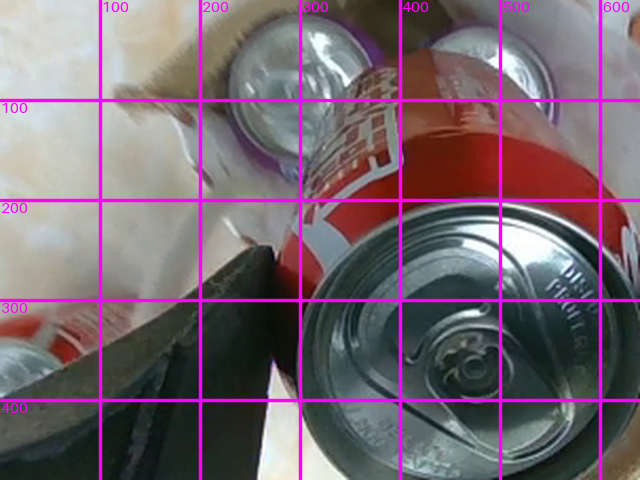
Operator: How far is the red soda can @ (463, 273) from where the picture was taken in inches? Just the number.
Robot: 4.9
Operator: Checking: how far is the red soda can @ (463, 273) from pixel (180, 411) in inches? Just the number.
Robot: 1.8
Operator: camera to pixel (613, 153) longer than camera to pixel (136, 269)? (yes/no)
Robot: no
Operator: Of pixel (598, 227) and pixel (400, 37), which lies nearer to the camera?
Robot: pixel (598, 227)
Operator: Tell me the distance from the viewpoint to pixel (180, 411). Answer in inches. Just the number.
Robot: 3.9
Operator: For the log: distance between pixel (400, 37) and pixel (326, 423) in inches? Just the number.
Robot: 12.2
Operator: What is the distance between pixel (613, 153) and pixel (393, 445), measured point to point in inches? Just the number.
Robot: 8.8
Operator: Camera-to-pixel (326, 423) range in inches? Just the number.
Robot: 5.3
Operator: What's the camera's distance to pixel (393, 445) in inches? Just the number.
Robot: 5.3
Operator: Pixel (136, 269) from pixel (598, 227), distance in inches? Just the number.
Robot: 13.5
